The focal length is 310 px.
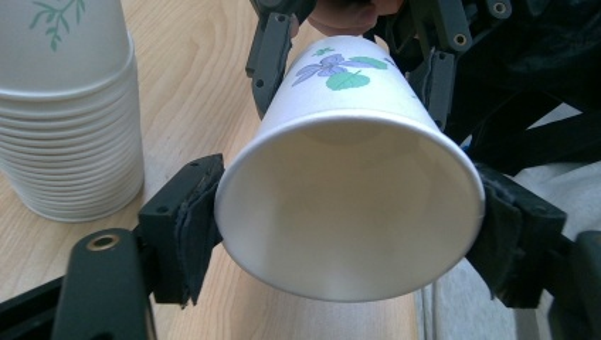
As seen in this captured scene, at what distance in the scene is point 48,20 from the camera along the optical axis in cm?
10.3

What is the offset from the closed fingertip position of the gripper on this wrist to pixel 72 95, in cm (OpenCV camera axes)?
(-10.2, -3.8, 1.0)

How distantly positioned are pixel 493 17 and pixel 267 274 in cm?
14.2

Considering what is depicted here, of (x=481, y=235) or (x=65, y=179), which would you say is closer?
(x=481, y=235)

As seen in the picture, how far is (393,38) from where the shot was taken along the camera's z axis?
0.513 feet

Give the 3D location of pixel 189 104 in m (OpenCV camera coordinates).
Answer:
(-0.101, -0.060, 0.279)

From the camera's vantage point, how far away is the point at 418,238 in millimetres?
86

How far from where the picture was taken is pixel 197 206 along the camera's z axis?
7.1 cm

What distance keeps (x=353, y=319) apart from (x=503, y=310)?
109mm

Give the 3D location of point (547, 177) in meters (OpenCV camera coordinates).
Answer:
(0.233, 0.007, 0.288)

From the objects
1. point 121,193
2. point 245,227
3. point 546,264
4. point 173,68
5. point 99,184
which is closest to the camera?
point 546,264

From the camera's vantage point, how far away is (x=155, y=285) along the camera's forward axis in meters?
0.07

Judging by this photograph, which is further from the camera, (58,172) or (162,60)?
(162,60)

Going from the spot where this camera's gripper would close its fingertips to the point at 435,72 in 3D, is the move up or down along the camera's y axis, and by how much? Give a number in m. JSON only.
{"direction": "up", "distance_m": 0.047}

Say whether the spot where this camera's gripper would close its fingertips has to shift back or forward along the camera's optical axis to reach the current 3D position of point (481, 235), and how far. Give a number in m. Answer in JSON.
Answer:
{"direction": "back", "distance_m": 0.040}

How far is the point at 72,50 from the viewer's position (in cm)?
11.4

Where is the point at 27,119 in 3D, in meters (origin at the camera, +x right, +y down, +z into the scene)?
(-0.111, -0.021, 0.124)

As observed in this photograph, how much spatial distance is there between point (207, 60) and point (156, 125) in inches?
4.24

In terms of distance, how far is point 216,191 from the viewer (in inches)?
3.08

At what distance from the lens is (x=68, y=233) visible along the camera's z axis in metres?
0.19

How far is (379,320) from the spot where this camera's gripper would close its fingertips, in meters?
0.15

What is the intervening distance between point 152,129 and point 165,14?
176 millimetres

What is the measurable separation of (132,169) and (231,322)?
4.44 inches

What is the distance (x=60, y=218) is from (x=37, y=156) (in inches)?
2.45

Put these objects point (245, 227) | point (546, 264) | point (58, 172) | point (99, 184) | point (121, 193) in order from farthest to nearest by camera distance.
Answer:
point (121, 193) → point (99, 184) → point (58, 172) → point (245, 227) → point (546, 264)

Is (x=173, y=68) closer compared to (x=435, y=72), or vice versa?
(x=435, y=72)

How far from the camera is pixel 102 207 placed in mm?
190
